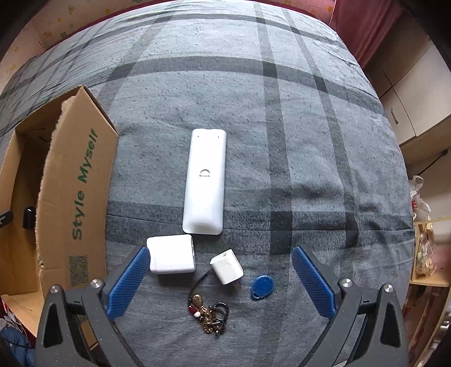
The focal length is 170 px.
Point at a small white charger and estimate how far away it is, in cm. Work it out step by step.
Position in the image: (227, 267)
Edge pixels: (215, 274), (238, 261)
Span in the image = sqrt((238 - 215)^2 + (274 - 261)^2) = 26 px
True span: about 2.7 cm
Depth = focal length * true span / span in the image = 170 * 2.7 / 26 = 17.7 cm
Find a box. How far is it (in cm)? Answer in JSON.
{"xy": [73, 186], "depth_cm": 12.8}
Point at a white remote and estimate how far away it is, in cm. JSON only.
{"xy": [205, 180], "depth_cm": 19.7}
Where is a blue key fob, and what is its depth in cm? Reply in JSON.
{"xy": [262, 286], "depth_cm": 18.1}
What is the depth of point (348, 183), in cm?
21.5
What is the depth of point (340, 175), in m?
0.217
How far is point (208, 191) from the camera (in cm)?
19.4
